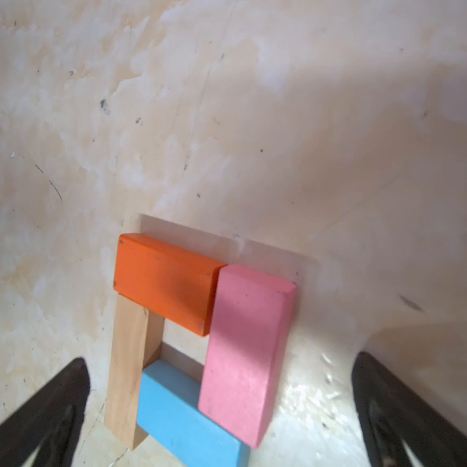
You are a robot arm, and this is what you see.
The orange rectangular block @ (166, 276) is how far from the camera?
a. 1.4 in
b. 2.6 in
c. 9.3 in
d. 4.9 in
d. 4.9 in
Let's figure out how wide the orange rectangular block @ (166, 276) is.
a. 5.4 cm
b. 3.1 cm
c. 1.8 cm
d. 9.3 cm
b. 3.1 cm
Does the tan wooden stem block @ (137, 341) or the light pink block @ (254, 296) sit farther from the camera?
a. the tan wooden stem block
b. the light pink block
a. the tan wooden stem block
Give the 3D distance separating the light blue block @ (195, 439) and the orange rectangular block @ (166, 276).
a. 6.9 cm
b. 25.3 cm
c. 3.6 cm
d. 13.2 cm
a. 6.9 cm
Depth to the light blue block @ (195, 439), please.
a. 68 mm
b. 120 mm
b. 120 mm
